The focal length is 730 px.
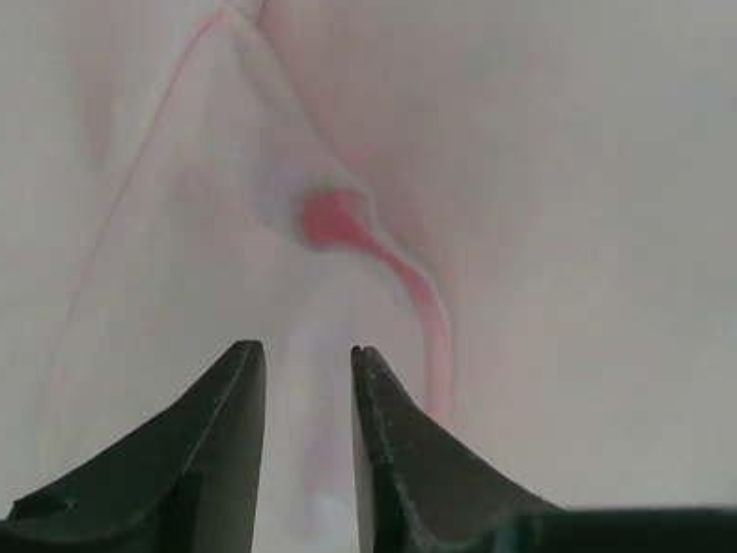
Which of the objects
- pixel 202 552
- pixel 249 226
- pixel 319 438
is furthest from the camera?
pixel 319 438

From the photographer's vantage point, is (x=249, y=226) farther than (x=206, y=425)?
Yes

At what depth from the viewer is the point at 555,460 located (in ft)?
0.75

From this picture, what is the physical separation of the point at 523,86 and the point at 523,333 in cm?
7.0

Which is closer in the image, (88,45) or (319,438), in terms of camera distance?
(88,45)

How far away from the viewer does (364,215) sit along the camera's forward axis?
0.610 ft

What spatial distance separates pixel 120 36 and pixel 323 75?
4.7 centimetres

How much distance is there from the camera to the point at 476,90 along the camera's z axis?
0.563ft

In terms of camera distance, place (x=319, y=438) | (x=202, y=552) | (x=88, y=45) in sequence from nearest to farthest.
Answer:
(x=202, y=552) < (x=88, y=45) < (x=319, y=438)

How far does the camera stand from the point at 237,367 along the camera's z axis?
0.13m

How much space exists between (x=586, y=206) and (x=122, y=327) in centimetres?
12.8

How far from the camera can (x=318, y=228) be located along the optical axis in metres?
0.19

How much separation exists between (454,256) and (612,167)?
0.150 feet

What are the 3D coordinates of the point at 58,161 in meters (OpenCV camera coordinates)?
(-0.076, -0.028, 0.175)

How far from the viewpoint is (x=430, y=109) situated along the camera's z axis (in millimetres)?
173

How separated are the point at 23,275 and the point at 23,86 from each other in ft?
0.17

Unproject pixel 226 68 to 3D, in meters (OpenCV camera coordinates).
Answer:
(-0.033, -0.049, 0.166)

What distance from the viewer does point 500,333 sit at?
205 millimetres

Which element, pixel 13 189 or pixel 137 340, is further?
pixel 137 340

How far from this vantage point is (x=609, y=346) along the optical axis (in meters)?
0.21

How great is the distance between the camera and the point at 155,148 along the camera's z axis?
0.17 meters

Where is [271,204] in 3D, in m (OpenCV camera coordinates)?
(-0.025, -0.018, 0.183)

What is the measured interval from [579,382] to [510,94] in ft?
0.29
